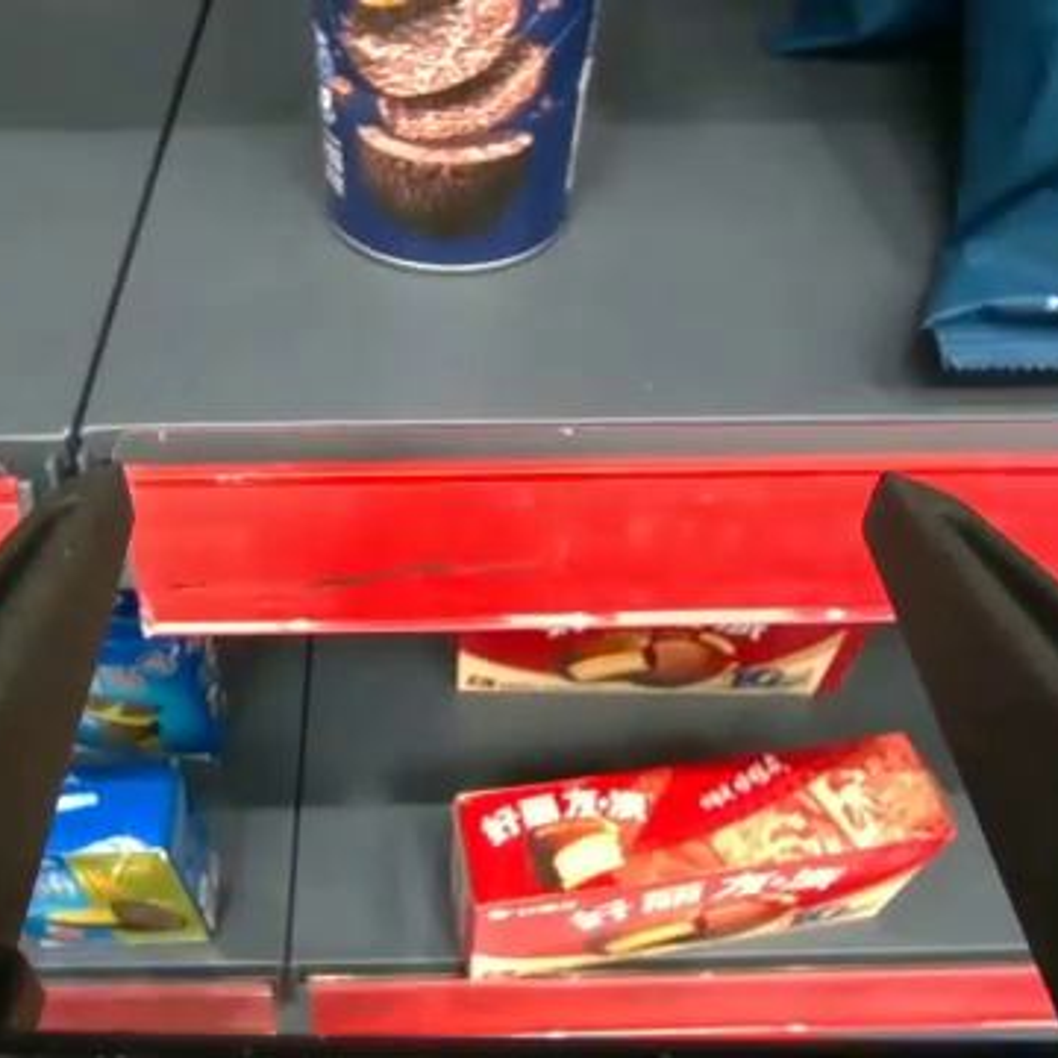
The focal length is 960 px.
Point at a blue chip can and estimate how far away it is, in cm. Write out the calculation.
Location: (448, 119)
Endpoints: (324, 135), (577, 135)
Size in pixels = 577 - 324 = 253 px
Real size ~ 6.1 cm
Distance from the camera = focal length * real size / size in pixels = 960 * 6.1 / 253 = 23.1 cm
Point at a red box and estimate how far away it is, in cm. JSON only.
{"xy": [706, 853], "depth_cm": 46.7}
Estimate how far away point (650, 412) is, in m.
0.212
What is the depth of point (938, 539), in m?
0.108
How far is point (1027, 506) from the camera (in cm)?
21.0
